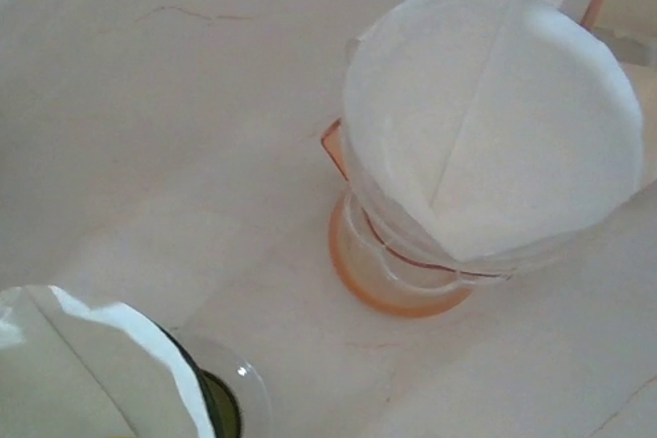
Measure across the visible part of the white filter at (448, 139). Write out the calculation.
Actual size ≈ 9.6 cm
Edge pixels: (362, 202), (592, 35)
Size in pixels = √((592 − 362)² + (202 − 35)²) = 284 px
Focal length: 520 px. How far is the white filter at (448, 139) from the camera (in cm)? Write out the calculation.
Depth = focal length × actual size / size in pixels = 520 × 9.6 / 284 = 17.6 cm
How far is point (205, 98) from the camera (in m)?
0.382
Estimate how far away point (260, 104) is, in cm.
37.8
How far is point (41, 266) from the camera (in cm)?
36.3
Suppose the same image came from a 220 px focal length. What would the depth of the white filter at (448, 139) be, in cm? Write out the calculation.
Depth = focal length × actual size / size in pixels = 220 × 9.6 / 284 = 7.4 cm
